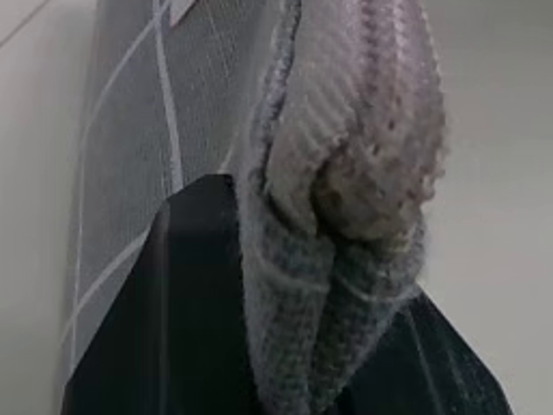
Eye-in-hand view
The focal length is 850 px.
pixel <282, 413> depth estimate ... 0.06 metres.
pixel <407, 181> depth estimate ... 0.06 metres.
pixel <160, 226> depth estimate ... 0.07 metres.
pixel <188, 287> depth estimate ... 0.07 metres.
